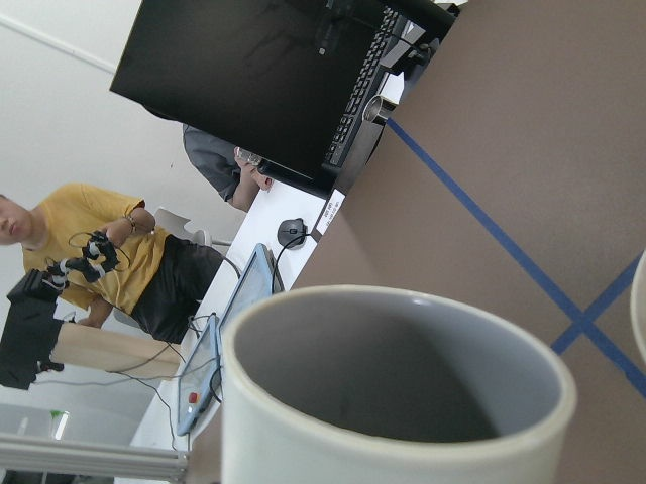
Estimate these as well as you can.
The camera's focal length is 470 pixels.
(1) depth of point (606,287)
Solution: 12.8 inches
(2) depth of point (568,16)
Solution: 17.0 inches
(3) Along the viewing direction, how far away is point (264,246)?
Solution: 46.5 inches
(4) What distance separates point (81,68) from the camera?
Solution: 86.7 inches
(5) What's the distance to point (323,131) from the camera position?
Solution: 28.6 inches
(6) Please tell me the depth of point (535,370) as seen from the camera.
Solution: 4.7 inches
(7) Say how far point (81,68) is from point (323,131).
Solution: 77.9 inches
